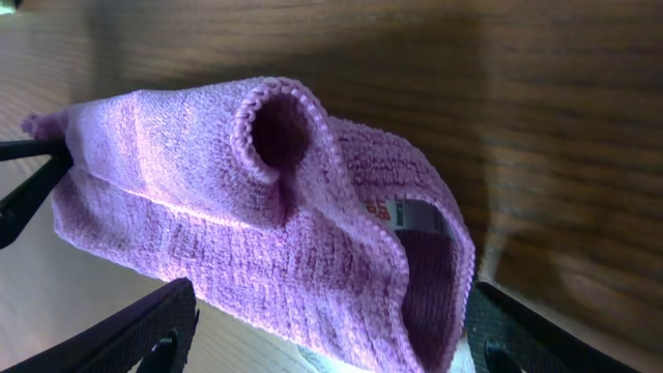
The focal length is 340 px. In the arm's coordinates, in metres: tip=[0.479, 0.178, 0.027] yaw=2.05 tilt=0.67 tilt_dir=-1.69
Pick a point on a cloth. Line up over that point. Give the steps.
Cloth: at (365, 290)
Going straight down, the gripper lands at: (353, 291)
Offset right in the picture: about 0.004 m
Offset up in the picture: about 0.000 m
Picture right, in the arm's axes = (cos(yaw), sin(yaw)) = (cos(2.05), sin(2.05)) = (-0.461, 0.887)
Picture up, in the arm's axes = (-sin(yaw), cos(yaw)) = (-0.887, -0.461)
Move = offset right * picture right + offset up * picture up = 0.004 * (-0.461, 0.887) + 0.000 * (-0.887, -0.461) = (-0.002, 0.004) m
Goal = tip + move = (0.479, 0.178) + (-0.002, 0.004) = (0.477, 0.182) m
Distance to move = sqrt((-0.002)^2 + 0.004^2) = 0.004 m
Lined up already (within 0.02 m)? 0.004 < 0.02, so yes
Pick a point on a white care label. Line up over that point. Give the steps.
White care label: at (406, 213)
Going straight down, the gripper lands at: (353, 291)
Offset right in the picture: about 0.011 m
Offset up in the picture: about 0.024 m
Picture right, in the arm's axes = (cos(yaw), sin(yaw)) = (cos(2.05), sin(2.05)) = (-0.461, 0.887)
Picture up, in the arm's axes = (-sin(yaw), cos(yaw)) = (-0.887, -0.461)
Move = offset right * picture right + offset up * picture up = 0.011 * (-0.461, 0.887) + 0.024 * (-0.887, -0.461) = (-0.026, -0.001) m
Goal = tip + move = (0.479, 0.178) + (-0.026, -0.001) = (0.453, 0.177) m
Distance to move = sqrt((-0.026)^2 + (-0.001)^2) = 0.026 m
Lined up already (within 0.02 m)? 0.026 >= 0.02, so no
